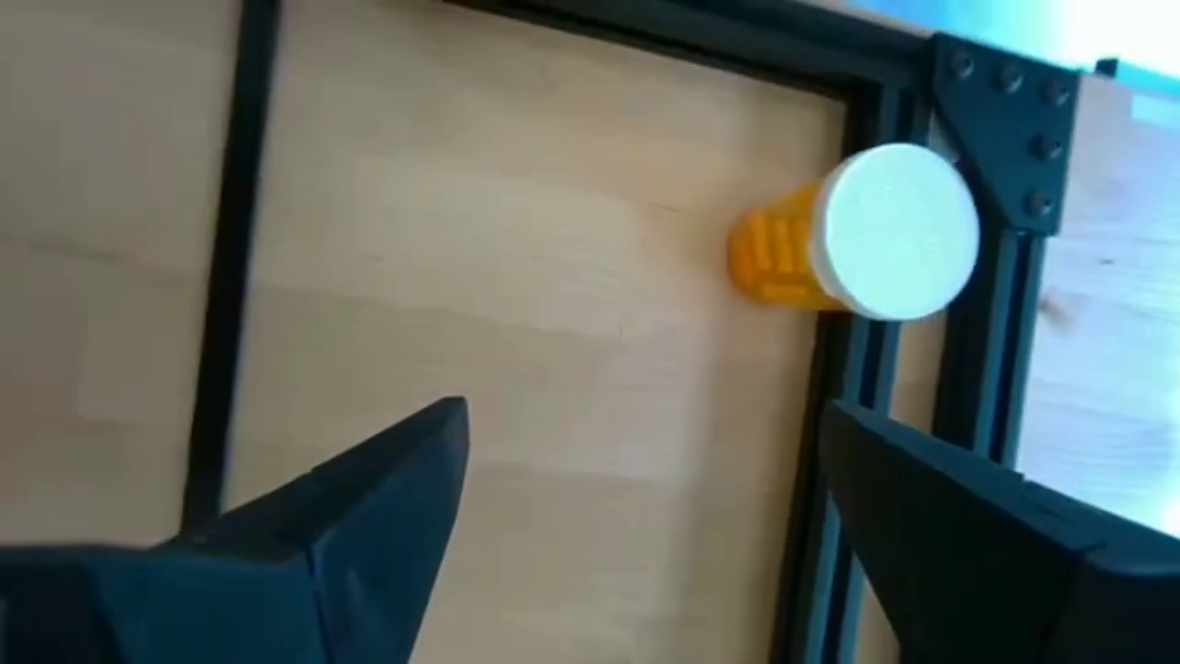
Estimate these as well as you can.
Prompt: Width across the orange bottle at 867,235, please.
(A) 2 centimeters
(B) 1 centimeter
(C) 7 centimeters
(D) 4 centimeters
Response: D

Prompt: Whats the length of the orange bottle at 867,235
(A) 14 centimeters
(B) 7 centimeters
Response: B

